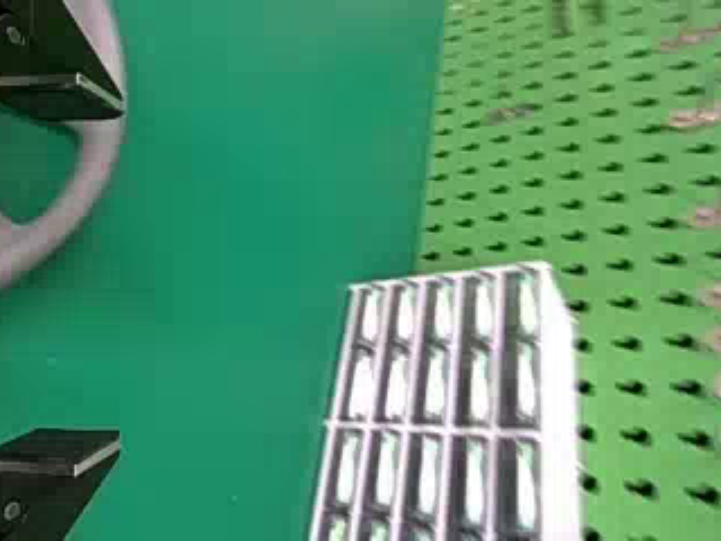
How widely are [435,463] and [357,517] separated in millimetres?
89

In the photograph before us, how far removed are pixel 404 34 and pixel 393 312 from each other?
0.514m

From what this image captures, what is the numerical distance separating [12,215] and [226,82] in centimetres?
23.1

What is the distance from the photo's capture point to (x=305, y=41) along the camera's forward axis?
55.0 centimetres

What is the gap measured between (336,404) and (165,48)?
368mm

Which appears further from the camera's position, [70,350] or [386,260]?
[386,260]

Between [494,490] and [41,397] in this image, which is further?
[494,490]

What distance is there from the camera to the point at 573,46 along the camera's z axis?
794 mm

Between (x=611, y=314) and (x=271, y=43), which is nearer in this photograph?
(x=271, y=43)

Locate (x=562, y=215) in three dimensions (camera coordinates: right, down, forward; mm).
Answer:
(269, -74, 659)

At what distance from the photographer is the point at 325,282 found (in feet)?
1.765

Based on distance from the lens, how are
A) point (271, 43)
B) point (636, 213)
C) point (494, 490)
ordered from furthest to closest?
point (636, 213) > point (271, 43) > point (494, 490)

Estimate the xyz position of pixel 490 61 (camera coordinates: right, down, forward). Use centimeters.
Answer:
(23.1, -37.3, 87.7)

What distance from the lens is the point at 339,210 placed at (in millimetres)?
578

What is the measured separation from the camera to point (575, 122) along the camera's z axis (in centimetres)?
72.2

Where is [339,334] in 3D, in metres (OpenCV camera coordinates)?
(-0.025, 0.073, 0.550)

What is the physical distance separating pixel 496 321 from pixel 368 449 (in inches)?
6.87

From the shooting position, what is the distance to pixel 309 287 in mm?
513

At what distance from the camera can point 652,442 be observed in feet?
1.597

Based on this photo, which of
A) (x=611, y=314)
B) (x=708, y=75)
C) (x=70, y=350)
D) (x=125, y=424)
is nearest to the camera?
(x=70, y=350)

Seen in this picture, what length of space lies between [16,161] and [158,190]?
0.102m

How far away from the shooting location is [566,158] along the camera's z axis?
0.698 meters

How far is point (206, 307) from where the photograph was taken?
39.1 centimetres
